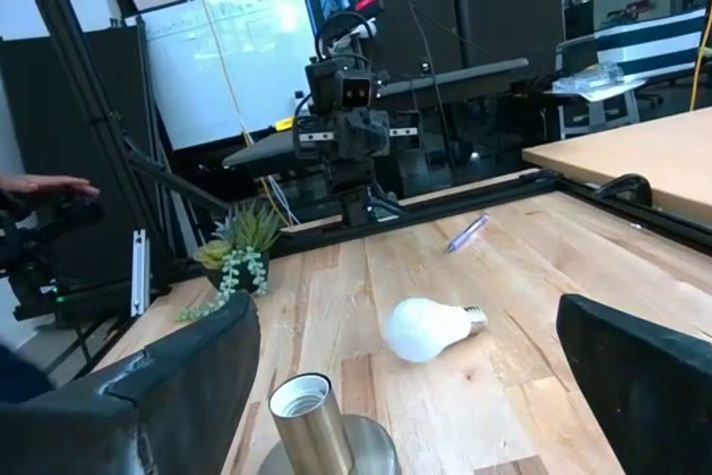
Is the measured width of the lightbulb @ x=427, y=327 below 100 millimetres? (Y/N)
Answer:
Y.
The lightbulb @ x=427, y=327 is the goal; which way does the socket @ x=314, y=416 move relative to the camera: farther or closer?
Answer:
Farther.
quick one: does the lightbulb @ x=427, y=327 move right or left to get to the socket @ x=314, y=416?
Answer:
Left.
